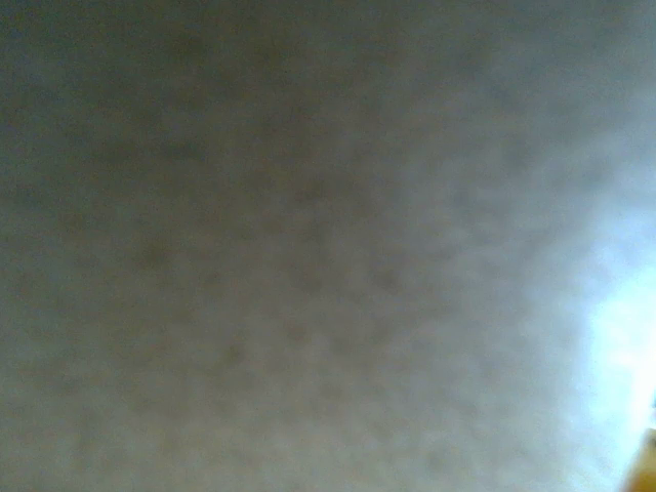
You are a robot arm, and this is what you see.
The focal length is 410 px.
Question: I need the actual distance from the point at column 479, row 407 to the point at column 231, row 176, not the on-screen one. Reply in plain English.
Answer: About 23 millimeters, straight-line.

Question: Give me the depth of the point at column 479, row 407. Reply in plain English.
Answer: It's roughly 28 millimeters from the lens.

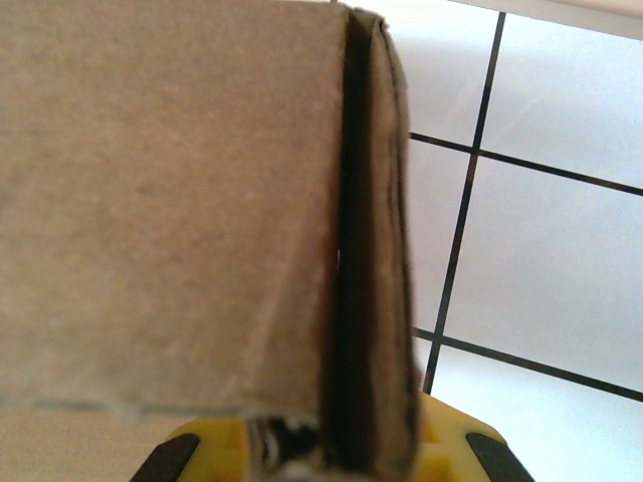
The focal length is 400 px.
Question: I need the actual distance from the point at column 584, row 170 to the point at column 592, row 250, not the on-screen one. Reply in plain English.
Answer: About 44 millimeters, straight-line.

Question: Give me the depth of the point at column 415, row 208. Reply in plain English.
Answer: It's roughly 199 millimeters from the lens.

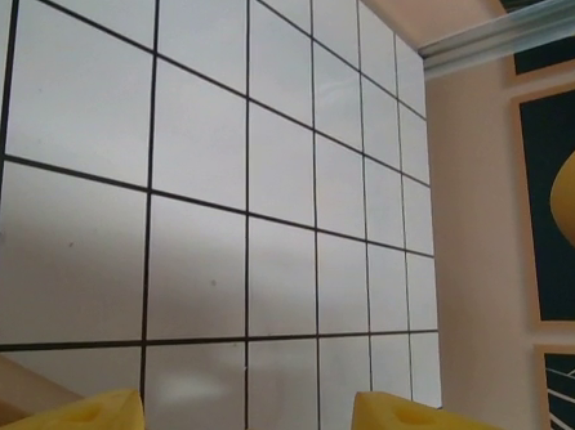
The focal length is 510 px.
Question: I need the actual distance from the point at column 81, row 205 to the point at column 553, row 52, not the on-screen one. Reply in plain English.
Answer: About 707 millimeters, straight-line.

Question: Give me the depth of the point at column 533, row 35. Reply in plain English.
Answer: It's roughly 755 millimeters from the lens.

